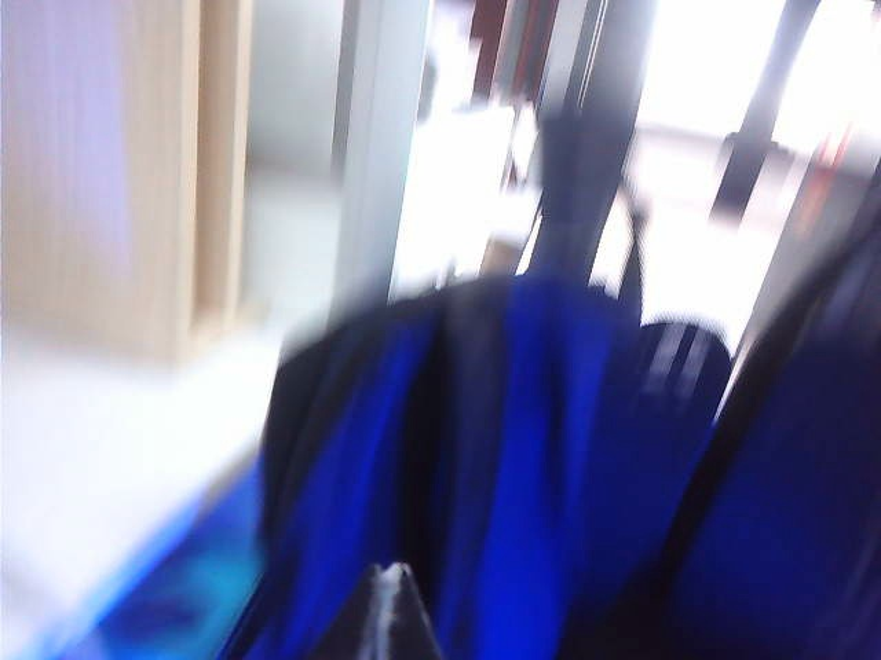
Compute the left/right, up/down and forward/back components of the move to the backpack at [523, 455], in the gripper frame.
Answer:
Right: 2.2 inches, down: 8.2 inches, forward: 10.8 inches.
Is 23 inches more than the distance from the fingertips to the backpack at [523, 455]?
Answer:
Yep.
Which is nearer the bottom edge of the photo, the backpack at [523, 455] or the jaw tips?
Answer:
The jaw tips.
